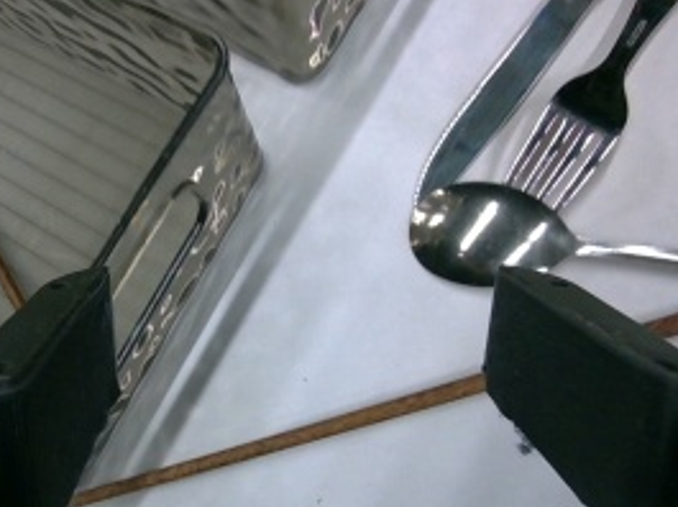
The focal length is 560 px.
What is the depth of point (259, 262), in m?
0.213
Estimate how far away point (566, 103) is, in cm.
18.7
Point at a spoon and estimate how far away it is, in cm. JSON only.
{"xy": [482, 229], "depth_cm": 19.8}
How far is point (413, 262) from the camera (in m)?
0.202
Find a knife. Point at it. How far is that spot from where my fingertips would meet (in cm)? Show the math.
Where the fingertips would meet: at (305, 298), depth ≈ 11.4 cm
Knife: at (505, 88), depth ≈ 20.3 cm
Ahead = object depth − fingertip depth = 20.3 − 11.4 = 8.9 cm
Right of the fingertips ≈ 8.1 cm
Down from the fingertips ≈ -7.1 cm
Total distance = √(ahead² + right² + down²) = √(8.9² + 8.1² + (-7.1)²) = 14.0 cm
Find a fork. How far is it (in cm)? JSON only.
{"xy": [571, 139], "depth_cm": 18.5}
